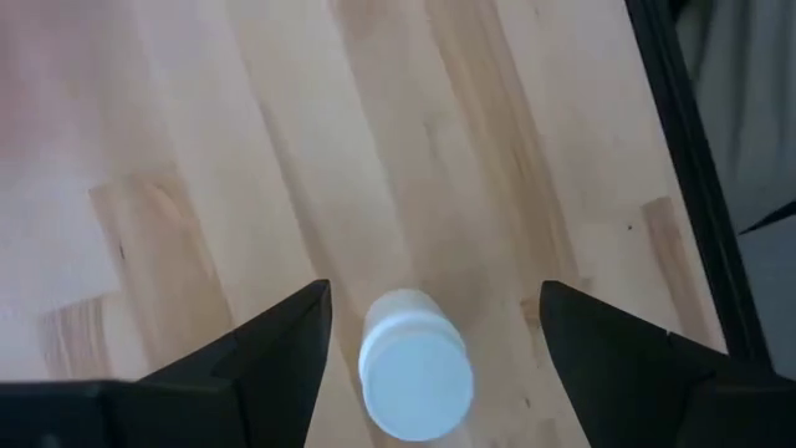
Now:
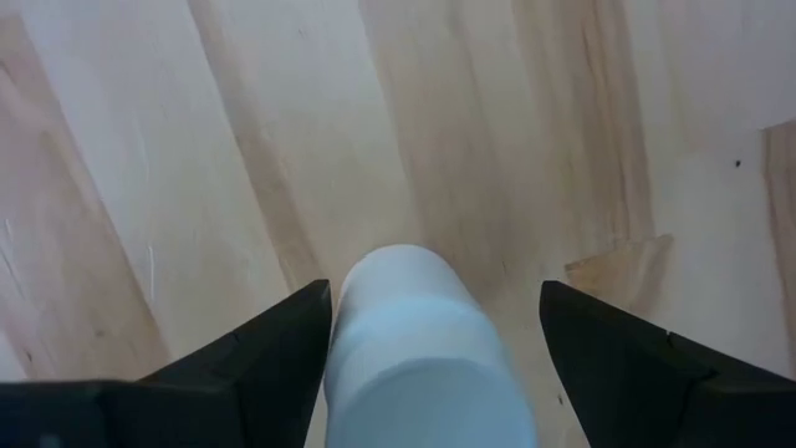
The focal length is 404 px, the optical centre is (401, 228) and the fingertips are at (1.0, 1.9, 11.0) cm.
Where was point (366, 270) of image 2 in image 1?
[379, 303]
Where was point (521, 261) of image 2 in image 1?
[487, 301]
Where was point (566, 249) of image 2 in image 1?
[517, 291]
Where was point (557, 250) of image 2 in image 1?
[511, 293]
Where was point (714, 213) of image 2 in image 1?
[619, 261]
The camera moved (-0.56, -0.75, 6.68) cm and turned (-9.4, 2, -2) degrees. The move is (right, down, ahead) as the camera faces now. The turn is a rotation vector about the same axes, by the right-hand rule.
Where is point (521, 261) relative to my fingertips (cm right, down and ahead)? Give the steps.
Match in image 1: (487, 301)
Lens distortion: small
Corrected for the turn = (487, 301) rotated by (9.4, -2, 2) degrees = (470, 236)
Shift in x = 470 - 521 = -51 px
Pixels from centre = 470 - 401 = 69 px
Depth = (focal length * move right - pixels from centre * move ahead) / shift = (404 * (-0.56) - 69 * 6.68) / (-51) = (-226.24 - 460.92) / (-51) = -687.16 / (-51) = 13.5 cm
Right of the camera = (x - centre x) * depth / focal length = (521 - 401) * 13.5 / 404 = 4.0 cm
Down from the camera = (y - centre y) * depth / focal length = (261 - 228) * 13.5 / 404 = 1.1 cm
From the fingertips = (right, down, depth) - fingertips = (4.0, 1.1, 13.5) - (1.0, 1.9, 11.0) = (3.0, -0.8, 2.5) cm
Between the fingers? no
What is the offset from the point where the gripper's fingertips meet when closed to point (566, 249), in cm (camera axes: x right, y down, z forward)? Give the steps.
Match in image 1: (517, 291)
Lens distortion: small
Corrected for the turn = (517, 291) rotated by (9.4, -2, 2) degrees = (499, 228)
Shift in x = 499 - 566 = -67 px
Pixels from centre = 499 - 401 = 98 px
Depth = (focal length * move right - pixels from centre * move ahead) / shift = (404 * (-0.56) - 98 * 6.68) / (-67) = (-226.24 - 654.64) / (-67) = -880.88 / (-67) = 13.1 cm
Right of the camera = (x - centre x) * depth / focal length = (566 - 401) * 13.1 / 404 = 5.4 cm
Down from the camera = (y - centre y) * depth / focal length = (249 - 228) * 13.1 / 404 = 0.7 cm
From the fingertips = (right, down, depth) - fingertips = (5.4, 0.7, 13.1) - (1.0, 1.9, 11.0) = (4.4, -1.2, 2.1) cm
Between the fingers? no
